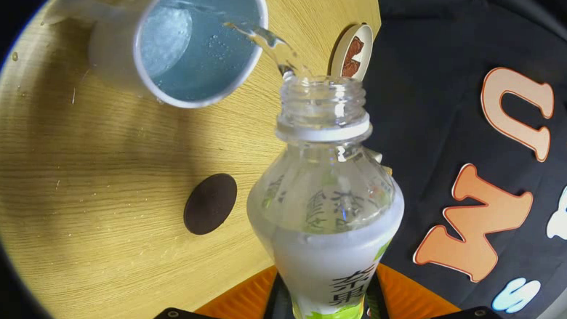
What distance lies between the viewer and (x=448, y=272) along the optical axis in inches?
19.17

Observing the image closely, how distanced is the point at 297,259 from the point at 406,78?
691 mm

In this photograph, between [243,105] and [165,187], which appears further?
[243,105]

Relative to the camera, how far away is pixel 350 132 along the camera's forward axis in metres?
0.073

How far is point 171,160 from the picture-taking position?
10.64 inches

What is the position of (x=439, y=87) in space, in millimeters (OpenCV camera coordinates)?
(431, -244, 544)

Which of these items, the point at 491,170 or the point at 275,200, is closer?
the point at 275,200

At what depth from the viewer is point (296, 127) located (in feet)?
0.250

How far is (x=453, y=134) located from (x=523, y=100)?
30.1cm

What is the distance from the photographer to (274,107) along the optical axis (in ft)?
1.326

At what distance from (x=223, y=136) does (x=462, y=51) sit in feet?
2.406

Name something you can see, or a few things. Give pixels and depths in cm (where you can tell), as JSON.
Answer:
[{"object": "wooden tabletop", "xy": [75, 186]}, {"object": "dark coaster", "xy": [210, 203], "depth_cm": 36.2}, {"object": "white cup", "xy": [185, 41]}, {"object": "bottle", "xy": [326, 200], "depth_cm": 7.6}]

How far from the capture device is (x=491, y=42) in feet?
1.495

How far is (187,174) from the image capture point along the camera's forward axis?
0.990 ft

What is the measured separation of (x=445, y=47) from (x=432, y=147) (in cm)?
38.4

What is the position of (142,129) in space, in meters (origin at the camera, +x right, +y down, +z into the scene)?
(-0.151, -0.036, 0.220)

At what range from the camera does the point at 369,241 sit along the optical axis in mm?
72

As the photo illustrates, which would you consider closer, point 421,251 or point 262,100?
point 262,100
